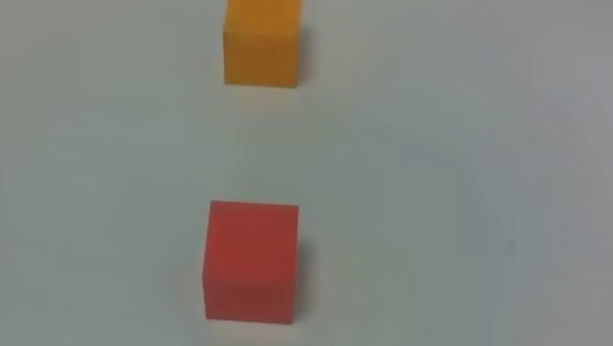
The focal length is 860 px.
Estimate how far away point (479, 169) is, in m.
0.451
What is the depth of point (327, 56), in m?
0.500
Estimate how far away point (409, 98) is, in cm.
48.1
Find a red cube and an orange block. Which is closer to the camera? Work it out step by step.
Red cube: at (252, 236), depth ≈ 37.5 cm
Orange block: at (262, 26), depth ≈ 45.3 cm
Depths: 37.5 < 45.3
Closer to the camera: red cube
